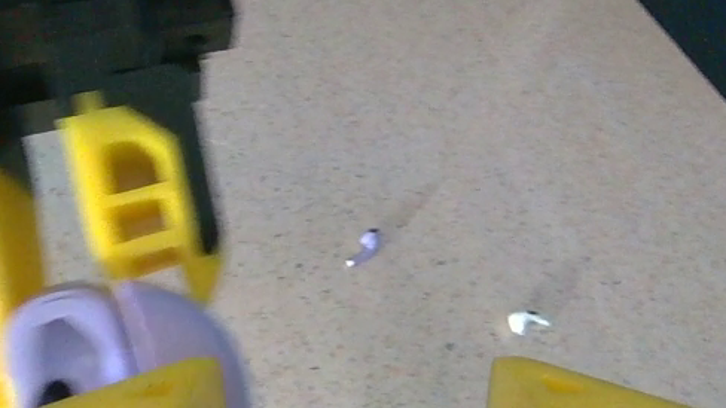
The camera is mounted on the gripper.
What is the forward (approach-axis) distance from the jaw tips to the lavender bud near x=365, y=244, in cm? Return JSON.
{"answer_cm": 28.5}
With respect to the gripper, is the lavender bud near x=365, y=244 located on the left or on the right? Return JSON.
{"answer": "right"}
